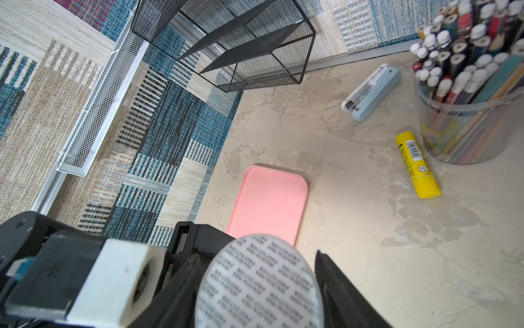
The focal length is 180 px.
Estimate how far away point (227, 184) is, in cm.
62.1
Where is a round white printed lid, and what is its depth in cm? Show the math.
Position in the image: (257, 287)
Opposite edges: (201, 280), (316, 280)
Size in pixels = 316 - 201 = 115 px
Physical size: about 4.4 cm
Depth = focal length * physical size / size in pixels = 180 * 4.4 / 115 = 6.9 cm
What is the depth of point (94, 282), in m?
0.081
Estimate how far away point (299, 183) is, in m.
0.423
